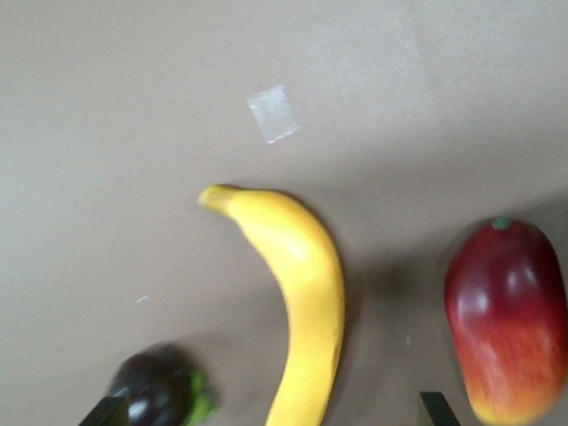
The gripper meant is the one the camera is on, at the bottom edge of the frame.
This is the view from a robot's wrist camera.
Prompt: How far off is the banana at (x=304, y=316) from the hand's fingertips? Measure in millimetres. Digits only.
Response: 127

